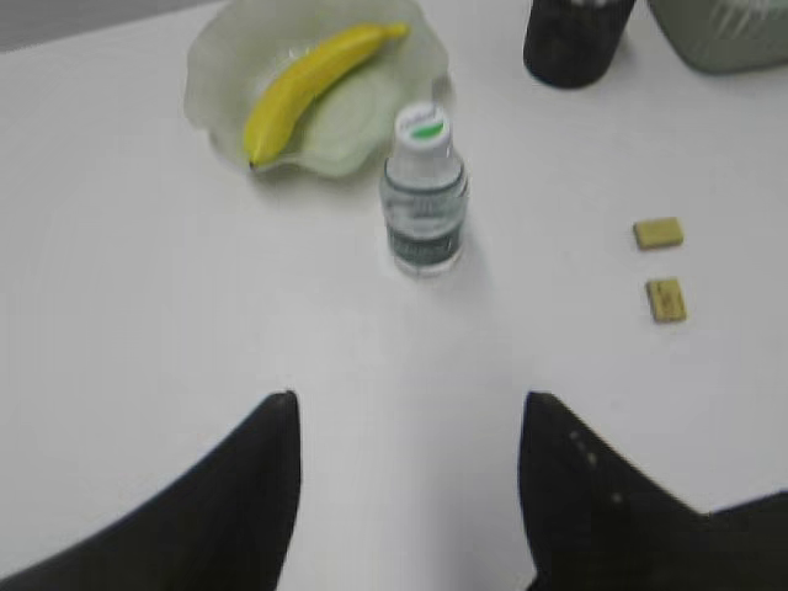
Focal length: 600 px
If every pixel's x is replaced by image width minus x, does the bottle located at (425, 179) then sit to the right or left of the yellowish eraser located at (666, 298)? right
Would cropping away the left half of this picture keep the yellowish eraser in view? yes
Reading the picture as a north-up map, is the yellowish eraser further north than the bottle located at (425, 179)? no
